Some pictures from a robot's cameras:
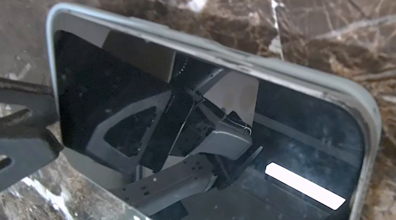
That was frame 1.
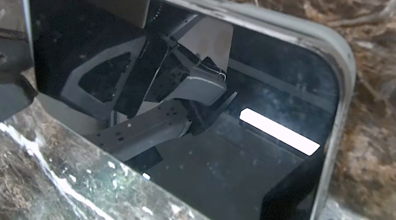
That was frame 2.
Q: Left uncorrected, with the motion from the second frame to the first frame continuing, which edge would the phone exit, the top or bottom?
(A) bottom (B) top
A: (A)
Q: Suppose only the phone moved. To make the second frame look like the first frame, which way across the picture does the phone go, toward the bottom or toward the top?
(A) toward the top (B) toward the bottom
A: (B)
